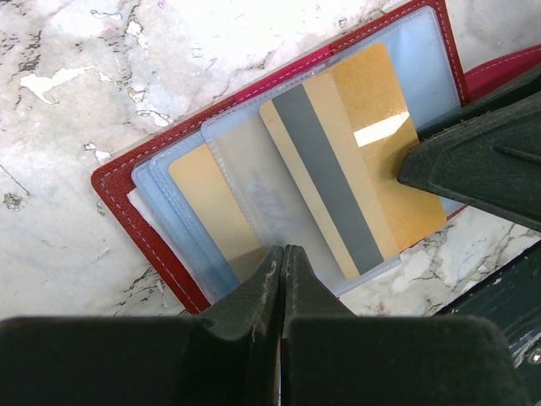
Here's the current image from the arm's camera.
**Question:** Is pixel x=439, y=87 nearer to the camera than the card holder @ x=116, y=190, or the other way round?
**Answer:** The card holder @ x=116, y=190.

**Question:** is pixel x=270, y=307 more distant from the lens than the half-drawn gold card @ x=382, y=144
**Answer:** No.

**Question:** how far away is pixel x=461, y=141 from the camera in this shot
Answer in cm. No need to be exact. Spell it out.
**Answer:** Thirteen centimetres.

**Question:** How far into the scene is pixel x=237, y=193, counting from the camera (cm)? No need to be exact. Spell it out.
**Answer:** Fourteen centimetres.

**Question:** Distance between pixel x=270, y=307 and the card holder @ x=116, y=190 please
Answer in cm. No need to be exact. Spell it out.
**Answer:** Eight centimetres.

